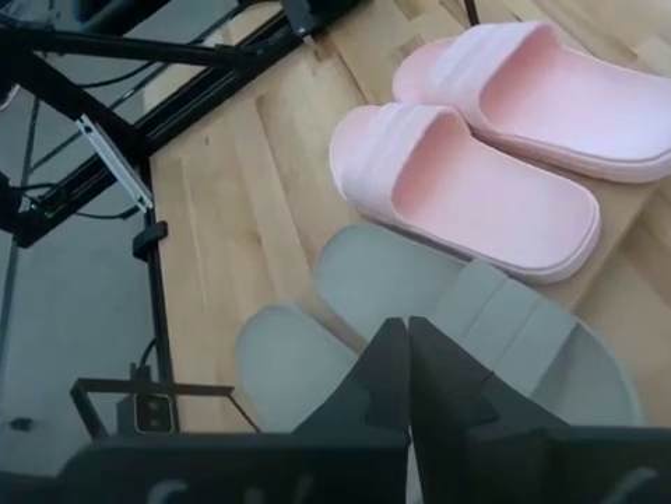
Any grey-green slides in view? True or false?
True
How far does the spot at pixel <130, 329> lie from the point of view of this shot?
I'd say 77.9 in.
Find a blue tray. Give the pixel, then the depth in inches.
I don't see a blue tray.
What's the 3D distance the spot at pixel <31, 408> to the spot at pixel <578, 251>?
It's about 96.4 in.
